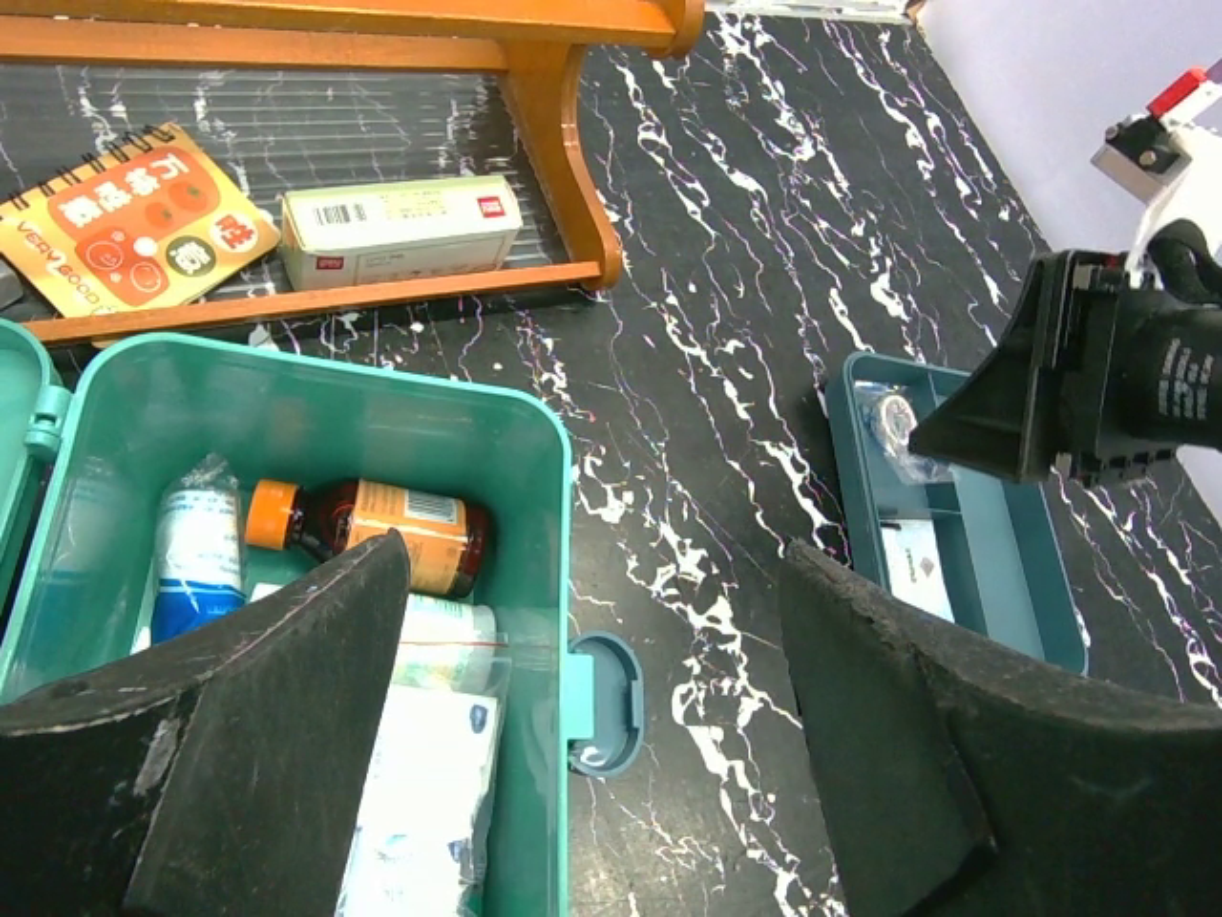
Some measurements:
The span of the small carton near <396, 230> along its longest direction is 11.7 cm.
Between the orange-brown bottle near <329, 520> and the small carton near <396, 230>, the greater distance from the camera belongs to the small carton.
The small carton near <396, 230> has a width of 4.6 cm.
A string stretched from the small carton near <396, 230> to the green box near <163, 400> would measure 14.6 cm.
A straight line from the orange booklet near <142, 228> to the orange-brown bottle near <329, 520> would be 18.0 cm long.
